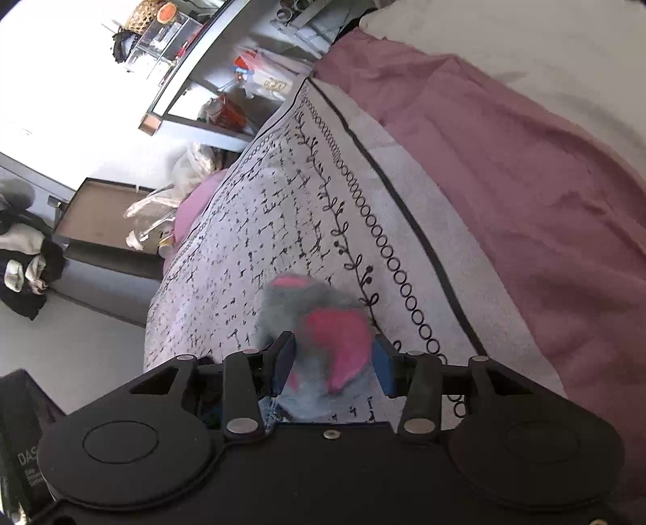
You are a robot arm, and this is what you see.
the surface at [239, 150] ↔ the brown open case at pixel [105, 214] distance	57.5 centimetres
camera range to the brown open case at pixel [105, 214]	83.2 centimetres
farther from lens, the surface at [574, 137] or the surface at [412, 121]	the surface at [412, 121]
depth at the surface at [269, 131]	47.3 centimetres
